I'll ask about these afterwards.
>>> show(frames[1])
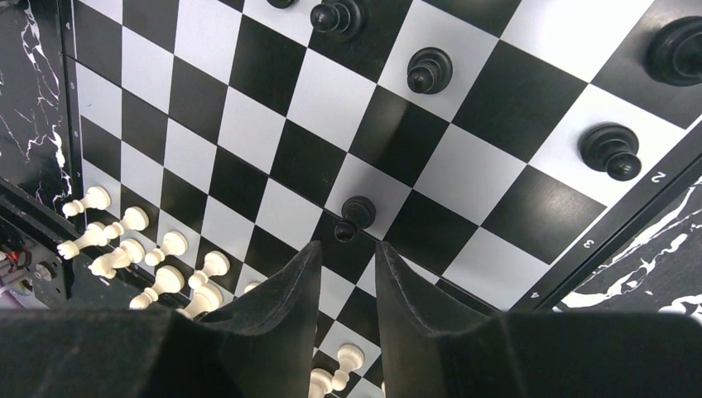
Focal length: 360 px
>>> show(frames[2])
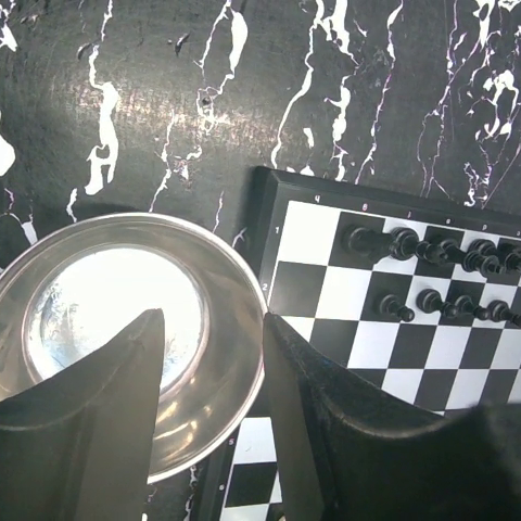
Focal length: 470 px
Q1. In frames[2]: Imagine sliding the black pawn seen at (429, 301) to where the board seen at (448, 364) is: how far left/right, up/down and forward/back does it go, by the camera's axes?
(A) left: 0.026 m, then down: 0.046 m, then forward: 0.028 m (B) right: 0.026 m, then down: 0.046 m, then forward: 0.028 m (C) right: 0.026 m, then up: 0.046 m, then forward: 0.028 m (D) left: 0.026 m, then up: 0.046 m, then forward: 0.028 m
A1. (B)

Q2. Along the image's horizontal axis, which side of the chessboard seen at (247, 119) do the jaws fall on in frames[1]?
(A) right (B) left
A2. (A)

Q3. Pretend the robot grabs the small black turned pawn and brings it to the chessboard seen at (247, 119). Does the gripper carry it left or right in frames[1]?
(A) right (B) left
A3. (B)

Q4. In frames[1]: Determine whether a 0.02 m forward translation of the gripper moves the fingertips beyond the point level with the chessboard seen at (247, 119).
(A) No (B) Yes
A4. (A)

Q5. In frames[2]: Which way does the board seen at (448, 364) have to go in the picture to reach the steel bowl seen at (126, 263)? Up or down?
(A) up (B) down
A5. (A)

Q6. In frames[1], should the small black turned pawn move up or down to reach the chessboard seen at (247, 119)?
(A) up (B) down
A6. (A)

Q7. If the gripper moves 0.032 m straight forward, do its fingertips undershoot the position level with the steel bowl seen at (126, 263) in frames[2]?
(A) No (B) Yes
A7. (B)

